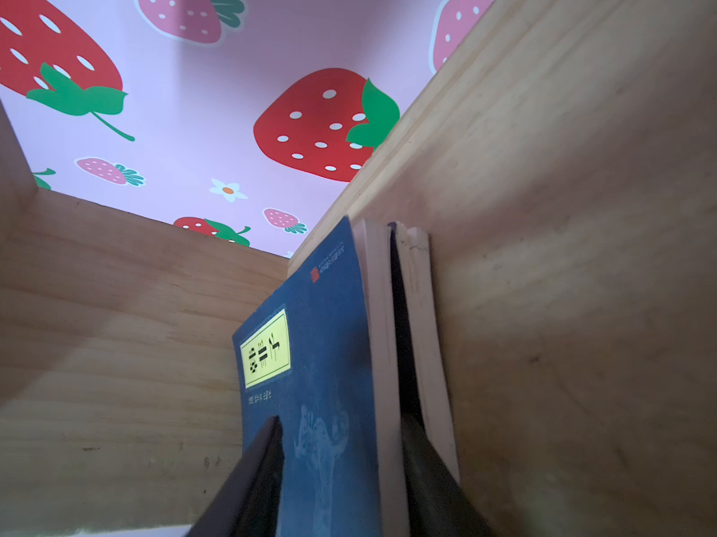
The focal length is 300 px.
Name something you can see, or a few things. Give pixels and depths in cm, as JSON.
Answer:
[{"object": "navy book", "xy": [315, 326], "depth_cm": 12.4}]

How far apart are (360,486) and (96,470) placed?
194 millimetres

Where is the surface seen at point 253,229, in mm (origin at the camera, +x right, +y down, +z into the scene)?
(-220, -76, 613)

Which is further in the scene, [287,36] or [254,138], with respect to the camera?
[254,138]

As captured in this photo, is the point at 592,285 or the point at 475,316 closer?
the point at 592,285

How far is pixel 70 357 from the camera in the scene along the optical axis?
0.19 m

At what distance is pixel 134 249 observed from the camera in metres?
0.23

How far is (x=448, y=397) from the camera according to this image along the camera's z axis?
4.08 inches

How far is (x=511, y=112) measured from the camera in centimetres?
11.0

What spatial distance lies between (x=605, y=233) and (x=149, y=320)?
10.54 inches

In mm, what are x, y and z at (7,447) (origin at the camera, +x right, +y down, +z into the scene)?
(-200, 95, 160)

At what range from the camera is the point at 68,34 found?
0.27 metres

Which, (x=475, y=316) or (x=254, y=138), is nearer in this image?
(x=475, y=316)

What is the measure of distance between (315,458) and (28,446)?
18.8 cm

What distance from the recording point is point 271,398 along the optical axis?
16.3cm

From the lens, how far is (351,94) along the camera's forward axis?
1.015 feet

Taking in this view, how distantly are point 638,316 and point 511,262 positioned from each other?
0.03 metres

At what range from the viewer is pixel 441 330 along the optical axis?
0.373 feet
